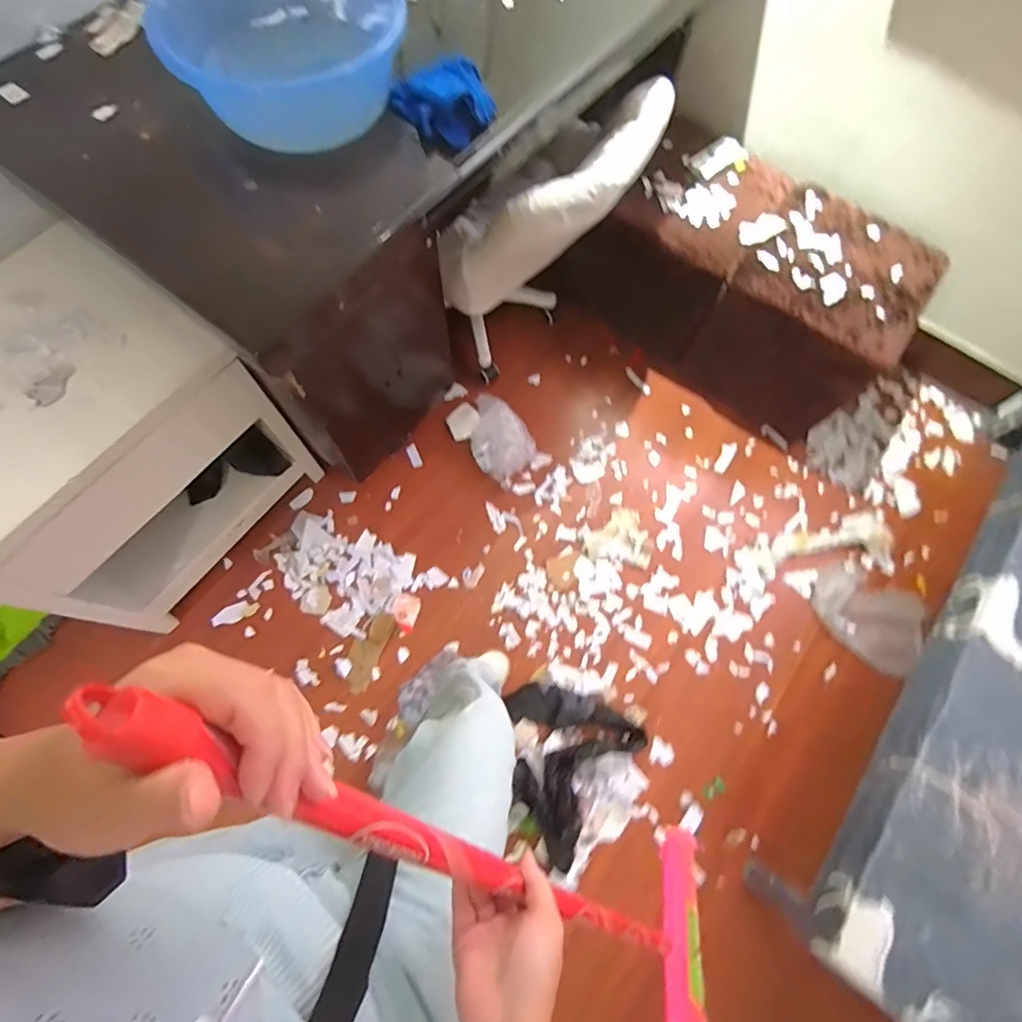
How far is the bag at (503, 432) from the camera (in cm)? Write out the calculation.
Edge pixels: (500, 399), (500, 483)
Real size ≈ 22.9 cm
Size in the image = 483 - 399 = 84 px
Focal length ≈ 510 px
Distance from the camera = focal length · real size / size in the image = 510 · 22.9 / 84 = 139.0 cm
